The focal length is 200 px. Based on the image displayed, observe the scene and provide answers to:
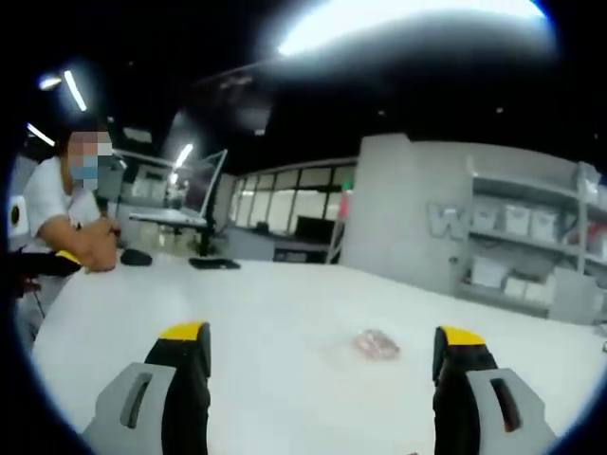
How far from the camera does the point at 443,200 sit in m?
2.214

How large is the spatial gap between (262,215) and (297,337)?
541.4cm

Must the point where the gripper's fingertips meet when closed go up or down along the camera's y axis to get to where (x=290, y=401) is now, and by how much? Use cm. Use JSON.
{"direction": "down", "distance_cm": 11.5}

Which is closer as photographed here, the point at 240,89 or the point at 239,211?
the point at 240,89

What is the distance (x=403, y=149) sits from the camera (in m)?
2.586

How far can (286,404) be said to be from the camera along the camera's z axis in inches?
5.80

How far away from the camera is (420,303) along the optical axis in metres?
0.623

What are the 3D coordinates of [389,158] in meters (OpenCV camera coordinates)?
(1.083, -1.131, 2.697)

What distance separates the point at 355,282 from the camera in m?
0.809

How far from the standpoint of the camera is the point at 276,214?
5.133 m

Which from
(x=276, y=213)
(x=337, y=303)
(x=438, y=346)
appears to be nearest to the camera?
(x=438, y=346)

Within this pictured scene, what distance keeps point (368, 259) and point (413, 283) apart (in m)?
0.728

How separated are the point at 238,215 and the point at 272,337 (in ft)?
20.386

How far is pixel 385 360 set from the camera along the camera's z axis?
25.7 cm

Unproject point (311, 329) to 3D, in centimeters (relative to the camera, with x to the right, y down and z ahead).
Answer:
(-0.8, 17.1, 33.8)

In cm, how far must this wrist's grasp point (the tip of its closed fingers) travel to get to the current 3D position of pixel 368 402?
14.5

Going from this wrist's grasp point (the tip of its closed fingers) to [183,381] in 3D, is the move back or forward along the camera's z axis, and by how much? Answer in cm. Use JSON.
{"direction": "back", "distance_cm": 7.9}

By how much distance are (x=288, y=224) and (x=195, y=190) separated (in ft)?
13.635

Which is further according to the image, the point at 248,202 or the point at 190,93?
the point at 248,202

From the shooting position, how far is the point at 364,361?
251mm

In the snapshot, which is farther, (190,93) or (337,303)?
(190,93)

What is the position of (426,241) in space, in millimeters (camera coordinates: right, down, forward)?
(1409, 78, 2310)

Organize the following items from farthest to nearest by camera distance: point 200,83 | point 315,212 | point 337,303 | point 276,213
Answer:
1. point 276,213
2. point 315,212
3. point 200,83
4. point 337,303

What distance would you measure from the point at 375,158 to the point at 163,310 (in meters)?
3.098

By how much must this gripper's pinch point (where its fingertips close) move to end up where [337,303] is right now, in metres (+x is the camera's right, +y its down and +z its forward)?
(0.044, 0.126, 0.382)

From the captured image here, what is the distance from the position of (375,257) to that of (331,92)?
2358 mm

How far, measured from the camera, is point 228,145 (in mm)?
604
